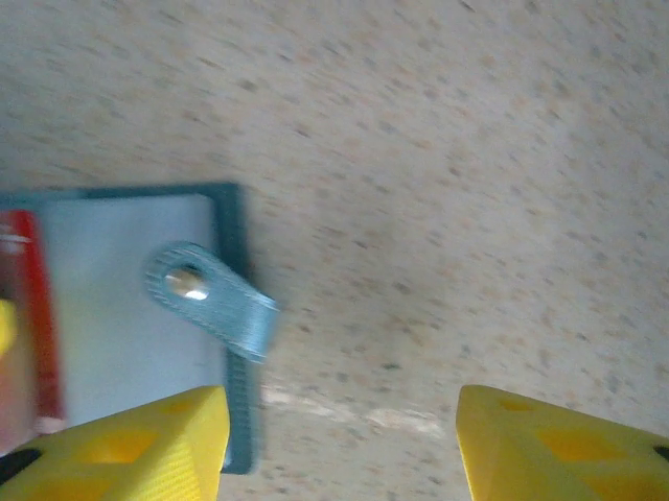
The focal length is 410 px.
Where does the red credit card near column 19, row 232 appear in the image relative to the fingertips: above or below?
above
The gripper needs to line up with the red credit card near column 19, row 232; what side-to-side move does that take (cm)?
11.2 cm to the left
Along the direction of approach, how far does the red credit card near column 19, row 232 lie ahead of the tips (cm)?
6.2 cm
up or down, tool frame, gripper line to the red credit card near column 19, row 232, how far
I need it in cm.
1.7 cm up
